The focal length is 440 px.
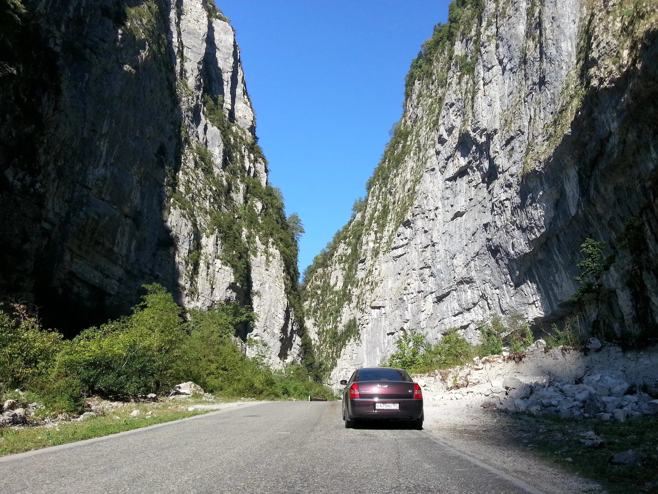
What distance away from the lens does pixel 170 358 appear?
2048cm

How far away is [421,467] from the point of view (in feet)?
17.6

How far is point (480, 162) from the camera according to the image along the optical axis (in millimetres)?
42656

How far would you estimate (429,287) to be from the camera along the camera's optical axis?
50.7m

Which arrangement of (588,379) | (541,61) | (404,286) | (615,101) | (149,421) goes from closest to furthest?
(149,421), (588,379), (615,101), (541,61), (404,286)

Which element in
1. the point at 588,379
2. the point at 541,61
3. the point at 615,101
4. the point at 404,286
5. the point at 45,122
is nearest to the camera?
the point at 588,379

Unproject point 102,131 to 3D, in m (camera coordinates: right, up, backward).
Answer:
(-16.90, 8.62, -32.88)

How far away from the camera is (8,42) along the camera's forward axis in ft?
83.0

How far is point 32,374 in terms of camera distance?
1305 centimetres

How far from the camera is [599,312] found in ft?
74.9

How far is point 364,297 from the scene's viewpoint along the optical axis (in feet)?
220

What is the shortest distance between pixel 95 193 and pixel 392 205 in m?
43.0

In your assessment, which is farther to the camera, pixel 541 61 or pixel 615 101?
pixel 541 61

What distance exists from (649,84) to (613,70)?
102 inches

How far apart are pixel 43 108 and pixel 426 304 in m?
40.2

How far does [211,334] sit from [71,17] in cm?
2468

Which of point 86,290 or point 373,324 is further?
point 373,324

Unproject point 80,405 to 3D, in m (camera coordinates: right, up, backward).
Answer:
(-6.67, -4.25, -11.81)

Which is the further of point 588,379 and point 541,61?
point 541,61

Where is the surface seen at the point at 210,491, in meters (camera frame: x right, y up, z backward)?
(-1.14, -2.34, -4.23)

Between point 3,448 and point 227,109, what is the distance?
207 ft

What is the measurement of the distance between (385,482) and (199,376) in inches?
947

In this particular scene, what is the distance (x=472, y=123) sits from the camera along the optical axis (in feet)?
140
